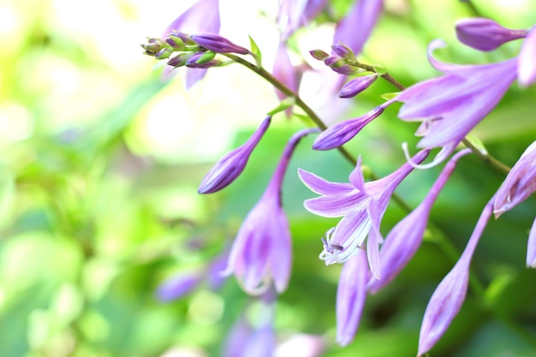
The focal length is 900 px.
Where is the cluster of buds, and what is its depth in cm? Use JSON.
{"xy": [192, 50], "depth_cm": 23.6}
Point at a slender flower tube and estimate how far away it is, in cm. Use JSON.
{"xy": [266, 236], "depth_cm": 28.9}
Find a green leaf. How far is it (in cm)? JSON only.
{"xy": [256, 52], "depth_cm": 25.5}
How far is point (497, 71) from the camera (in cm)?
21.3
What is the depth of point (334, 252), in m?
0.24
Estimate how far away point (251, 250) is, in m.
0.29
